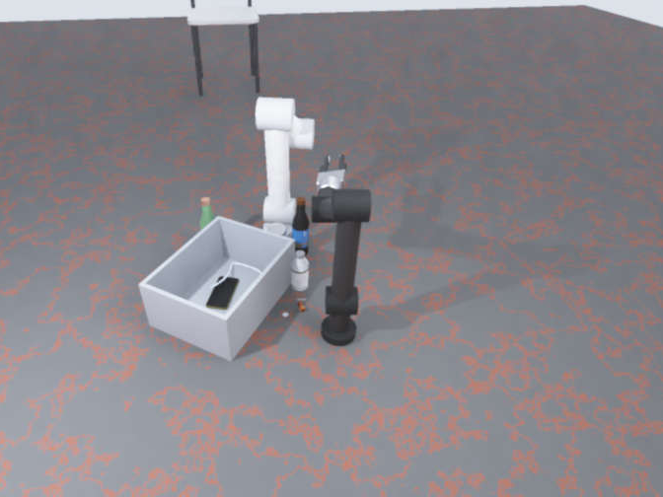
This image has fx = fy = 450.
**what is distance of the phone at (222, 293) to the camera
Answer in a sentence.**
Seen from the camera, the phone at (222, 293) lies at a depth of 147cm.

**The spot at (130, 291) is how far from the camera? Tell me briefly.**
The spot at (130, 291) is at a depth of 147cm.

**Work out whether the spot at (320, 475) or the bottle at (301, 227) is the more distant one. Answer in a sentence.**
Of the spot at (320, 475) and the bottle at (301, 227), the one farther from the camera is the bottle at (301, 227).

